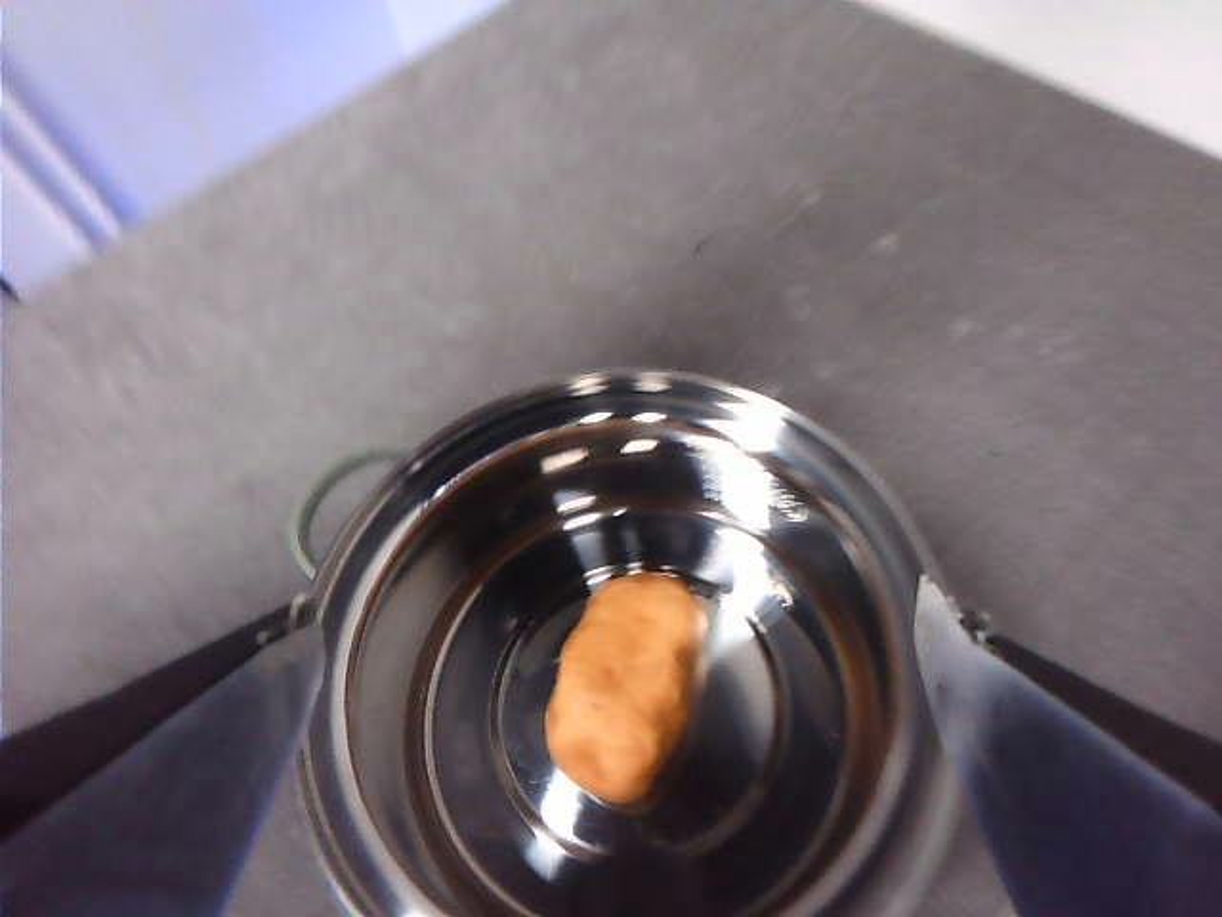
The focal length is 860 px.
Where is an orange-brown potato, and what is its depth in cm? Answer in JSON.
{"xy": [627, 686], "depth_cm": 33.3}
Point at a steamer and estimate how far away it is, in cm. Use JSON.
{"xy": [631, 386], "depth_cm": 35.5}
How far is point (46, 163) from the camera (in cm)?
116.0
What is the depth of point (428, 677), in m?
0.39
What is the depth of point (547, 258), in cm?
59.3
